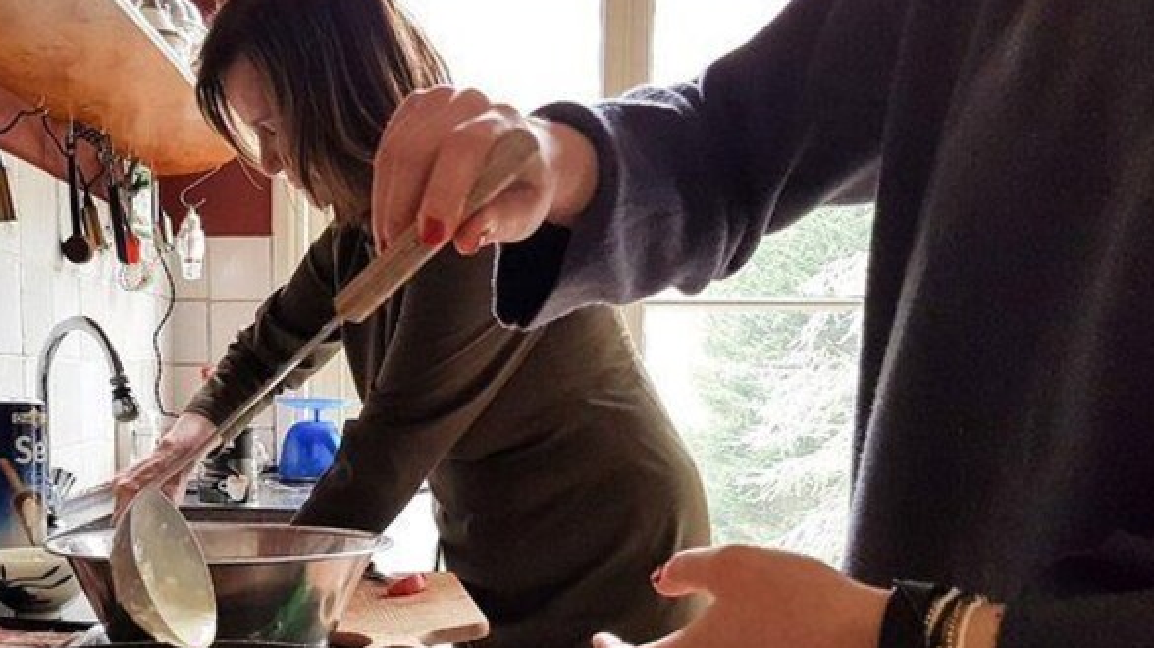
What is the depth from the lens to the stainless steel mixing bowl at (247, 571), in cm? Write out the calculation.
Edges: (48, 544), (379, 550)
True size across the line of sight ~ 26.0 cm
Size in pixels = sqrt((379 - 48)**2 + (550 - 544)**2) = 331 px
Focal length ~ 1160 px
Depth = focal length * true size / size in pixels = 1160 * 26.0 / 331 = 91.1 cm
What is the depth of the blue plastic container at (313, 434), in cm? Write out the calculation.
Edges: (309, 396), (309, 484)
True size across the line of sight ~ 17.8 cm
Size in pixels = 484 - 396 = 88 px
Depth = focal length * true size / size in pixels = 1160 * 17.8 / 88 = 234.6 cm
